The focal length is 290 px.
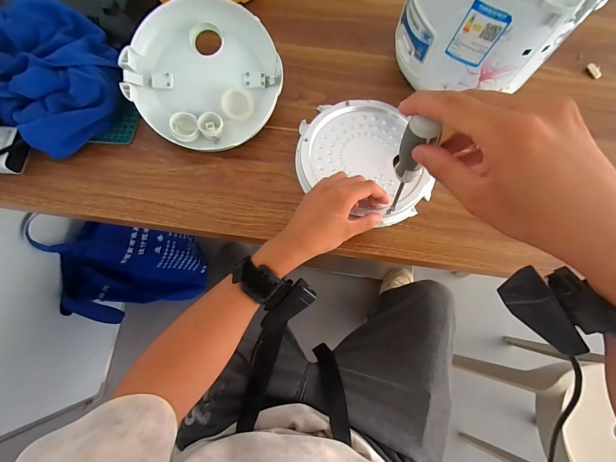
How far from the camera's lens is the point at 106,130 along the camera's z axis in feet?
1.400

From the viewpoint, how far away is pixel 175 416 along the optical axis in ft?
0.927

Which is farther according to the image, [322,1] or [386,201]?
[322,1]

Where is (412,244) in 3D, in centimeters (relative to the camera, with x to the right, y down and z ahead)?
(14.1, 1.8, 39.0)

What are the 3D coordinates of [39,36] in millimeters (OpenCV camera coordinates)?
(-378, -274, 407)

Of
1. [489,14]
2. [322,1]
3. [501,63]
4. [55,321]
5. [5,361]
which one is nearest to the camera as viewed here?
[489,14]

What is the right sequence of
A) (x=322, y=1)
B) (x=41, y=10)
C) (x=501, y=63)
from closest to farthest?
(x=501, y=63) → (x=41, y=10) → (x=322, y=1)

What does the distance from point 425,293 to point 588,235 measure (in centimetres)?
45.5

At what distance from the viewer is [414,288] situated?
61.1 centimetres

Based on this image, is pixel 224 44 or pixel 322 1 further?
pixel 322 1

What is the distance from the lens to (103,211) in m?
0.401

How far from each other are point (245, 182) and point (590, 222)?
358mm

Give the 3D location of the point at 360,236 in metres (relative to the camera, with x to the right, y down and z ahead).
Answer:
(0.071, 0.008, 0.390)

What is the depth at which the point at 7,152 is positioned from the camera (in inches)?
15.76

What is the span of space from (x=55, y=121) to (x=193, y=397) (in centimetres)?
40.2

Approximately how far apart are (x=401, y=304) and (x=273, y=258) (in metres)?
0.372

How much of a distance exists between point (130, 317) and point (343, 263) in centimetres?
108.7

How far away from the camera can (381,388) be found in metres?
0.481

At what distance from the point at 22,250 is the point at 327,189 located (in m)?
0.853

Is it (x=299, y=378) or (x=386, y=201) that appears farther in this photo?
(x=299, y=378)

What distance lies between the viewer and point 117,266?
821 mm

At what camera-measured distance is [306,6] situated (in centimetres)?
54.6

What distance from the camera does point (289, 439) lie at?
353 mm
